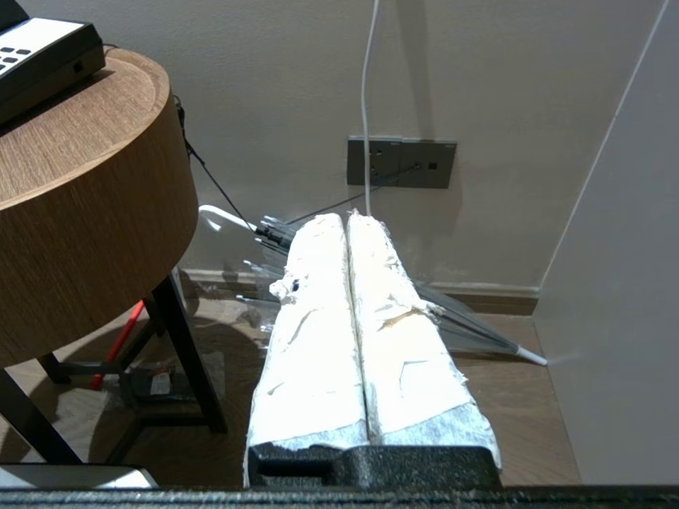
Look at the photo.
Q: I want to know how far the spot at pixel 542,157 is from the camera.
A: 75.6 cm.
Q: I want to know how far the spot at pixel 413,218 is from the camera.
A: 85.9 cm.
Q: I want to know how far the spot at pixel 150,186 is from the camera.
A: 41.1 cm.
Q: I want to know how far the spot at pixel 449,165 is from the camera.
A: 77.0 cm.
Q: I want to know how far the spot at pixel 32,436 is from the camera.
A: 51.8 cm.
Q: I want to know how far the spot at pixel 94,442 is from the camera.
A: 78.1 cm.
